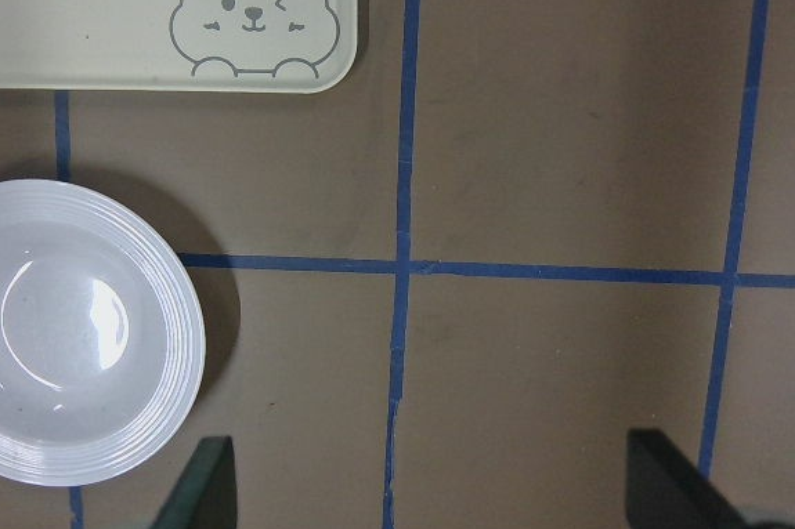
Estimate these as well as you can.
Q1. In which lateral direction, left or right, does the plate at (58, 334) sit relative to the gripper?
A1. left

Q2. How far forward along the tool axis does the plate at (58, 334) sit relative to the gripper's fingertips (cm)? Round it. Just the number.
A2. 31

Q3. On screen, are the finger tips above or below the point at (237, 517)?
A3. above

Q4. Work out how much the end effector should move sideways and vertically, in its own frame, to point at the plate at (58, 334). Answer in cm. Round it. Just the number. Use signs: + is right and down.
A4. (-25, 6)

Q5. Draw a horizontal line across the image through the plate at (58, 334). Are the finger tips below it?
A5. yes

